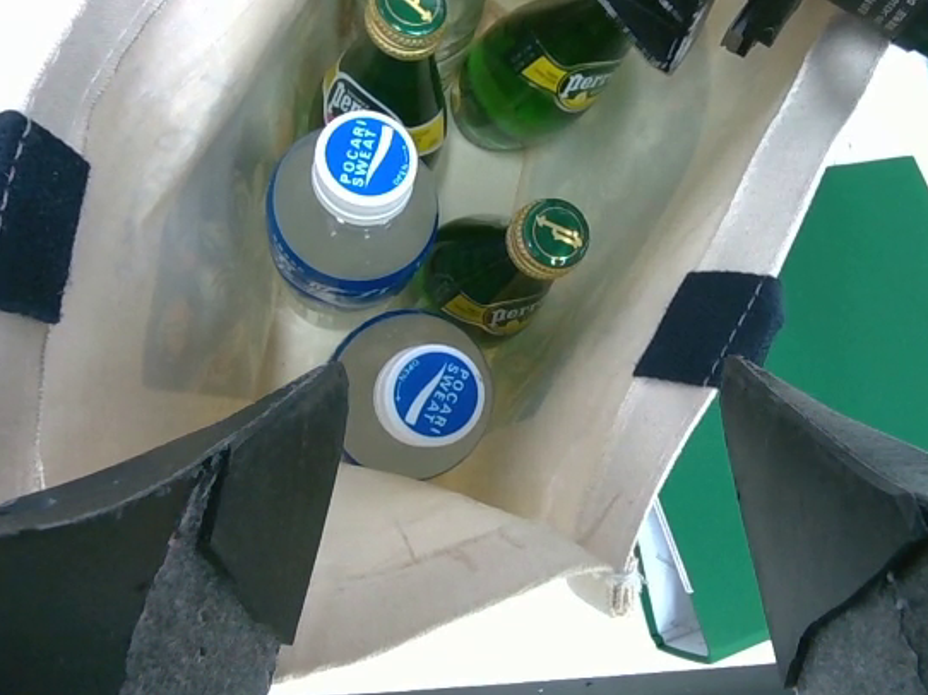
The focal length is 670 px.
If a box is put right beside the Chang bottle at pixel (386, 72) on its right-hand side in the picture, is it horizontally closer to the green Perrier bottle at pixel (541, 64) than the Chang bottle at pixel (386, 72) is?

yes

Imagine showing someone this image flipped left-to-right; which object would they see farther left, the green Perrier bottle at pixel (541, 64) or the Chang bottle at pixel (386, 72)?

the green Perrier bottle

